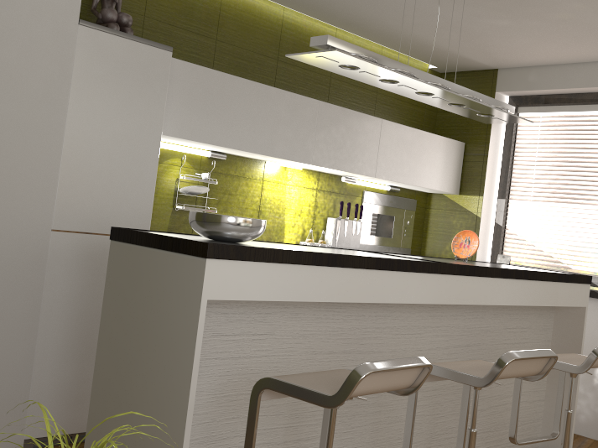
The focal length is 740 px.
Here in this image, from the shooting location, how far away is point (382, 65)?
3.35 m

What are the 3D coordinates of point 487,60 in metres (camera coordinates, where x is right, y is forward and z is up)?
(1.46, 5.69, 1.26)

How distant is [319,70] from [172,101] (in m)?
1.53

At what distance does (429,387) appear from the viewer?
3844mm

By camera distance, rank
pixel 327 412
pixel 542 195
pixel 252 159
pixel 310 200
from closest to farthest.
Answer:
pixel 327 412 → pixel 252 159 → pixel 310 200 → pixel 542 195

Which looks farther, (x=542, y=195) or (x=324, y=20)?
(x=542, y=195)

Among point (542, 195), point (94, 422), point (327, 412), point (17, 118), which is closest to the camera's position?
point (327, 412)

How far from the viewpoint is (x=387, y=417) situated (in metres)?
3.63

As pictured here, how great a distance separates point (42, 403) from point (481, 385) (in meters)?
2.11

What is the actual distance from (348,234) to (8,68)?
2776 mm

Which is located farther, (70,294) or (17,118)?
(70,294)

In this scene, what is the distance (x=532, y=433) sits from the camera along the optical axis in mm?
4625

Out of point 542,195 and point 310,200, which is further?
point 542,195

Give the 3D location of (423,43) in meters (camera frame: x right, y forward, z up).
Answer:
(0.91, 5.42, 1.33)

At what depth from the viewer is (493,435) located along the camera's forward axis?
170 inches

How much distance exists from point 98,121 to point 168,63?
51 centimetres

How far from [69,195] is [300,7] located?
84.3 inches

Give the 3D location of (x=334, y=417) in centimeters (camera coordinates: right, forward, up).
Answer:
(12, 244, -63)

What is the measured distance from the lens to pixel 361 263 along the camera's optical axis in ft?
10.1

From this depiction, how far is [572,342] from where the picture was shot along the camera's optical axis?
460 cm

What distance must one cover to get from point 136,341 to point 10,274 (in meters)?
0.99

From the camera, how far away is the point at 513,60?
220 inches

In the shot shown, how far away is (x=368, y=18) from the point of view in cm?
496
